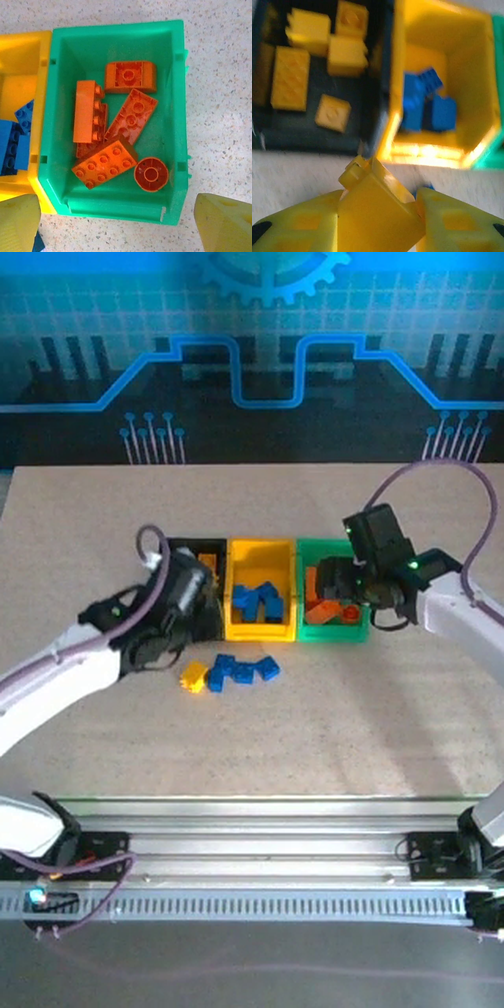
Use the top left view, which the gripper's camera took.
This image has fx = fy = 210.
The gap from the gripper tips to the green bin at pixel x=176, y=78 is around 115 millimeters.
